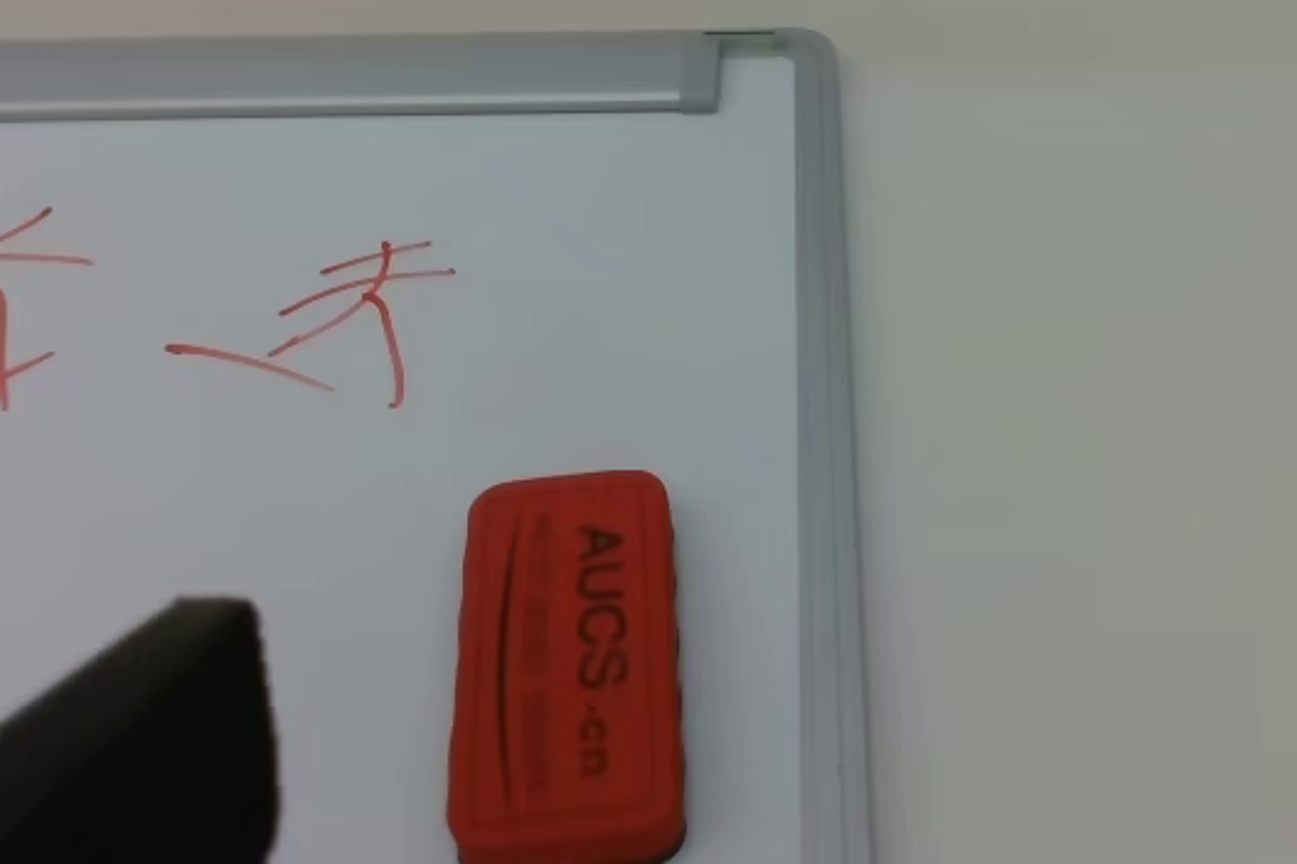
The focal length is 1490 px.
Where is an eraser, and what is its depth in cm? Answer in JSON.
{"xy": [564, 653], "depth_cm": 38.3}
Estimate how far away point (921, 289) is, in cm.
49.7
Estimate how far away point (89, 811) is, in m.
0.090
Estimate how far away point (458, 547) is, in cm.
43.0
